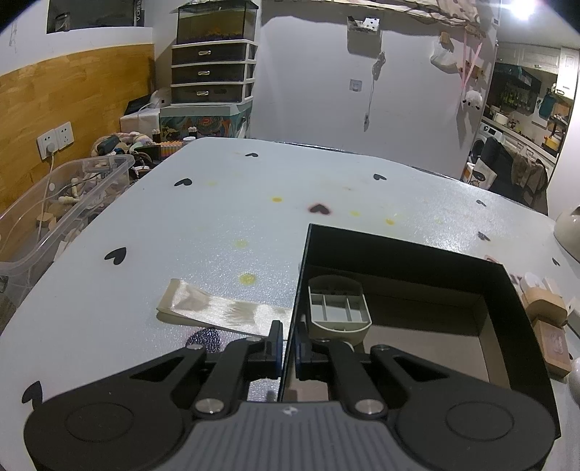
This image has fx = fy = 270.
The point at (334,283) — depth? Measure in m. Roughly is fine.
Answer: 0.23 m
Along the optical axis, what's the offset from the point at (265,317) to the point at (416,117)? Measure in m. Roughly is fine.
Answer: 0.84 m
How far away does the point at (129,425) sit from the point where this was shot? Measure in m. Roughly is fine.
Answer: 0.05 m
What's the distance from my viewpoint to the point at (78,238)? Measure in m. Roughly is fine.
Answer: 0.28 m
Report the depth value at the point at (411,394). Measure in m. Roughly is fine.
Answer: 0.06 m
